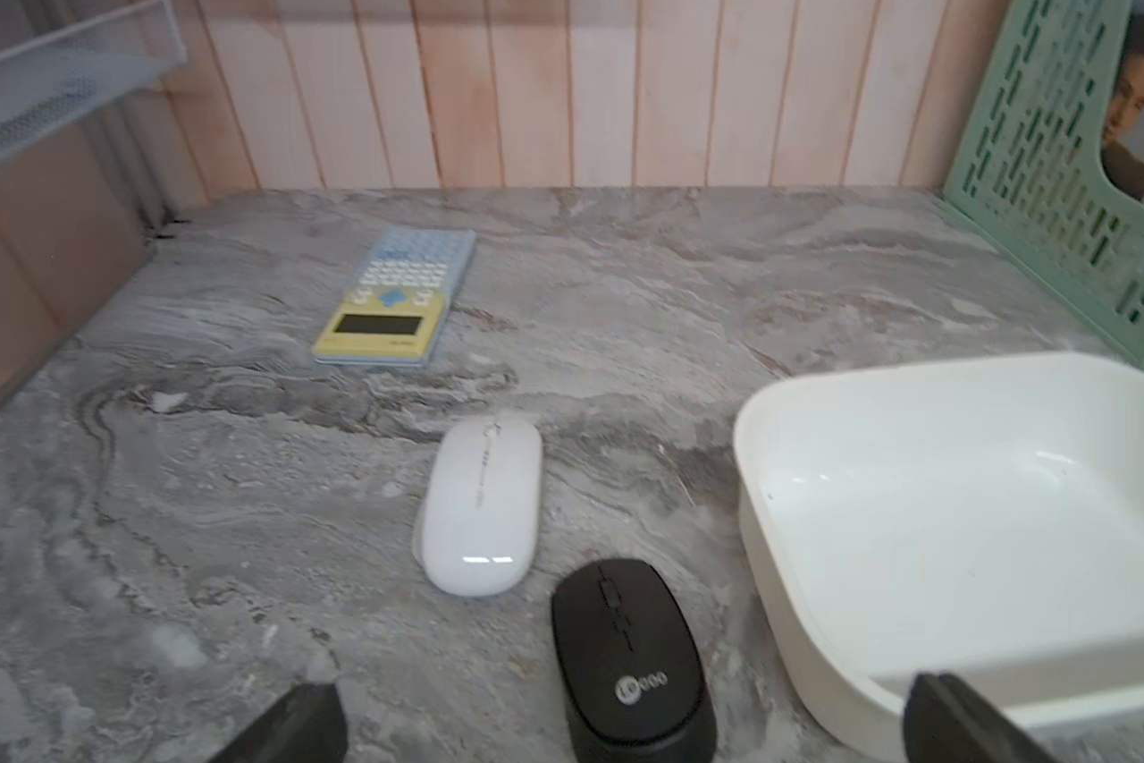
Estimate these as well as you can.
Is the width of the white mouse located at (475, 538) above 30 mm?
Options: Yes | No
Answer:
Yes
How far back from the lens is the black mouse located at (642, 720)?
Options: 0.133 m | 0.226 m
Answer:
0.226 m
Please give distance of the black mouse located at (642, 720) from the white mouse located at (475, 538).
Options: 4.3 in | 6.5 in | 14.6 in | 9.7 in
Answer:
4.3 in
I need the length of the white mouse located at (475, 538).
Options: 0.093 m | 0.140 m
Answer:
0.093 m
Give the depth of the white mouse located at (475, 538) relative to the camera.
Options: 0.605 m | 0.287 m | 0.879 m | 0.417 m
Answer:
0.287 m
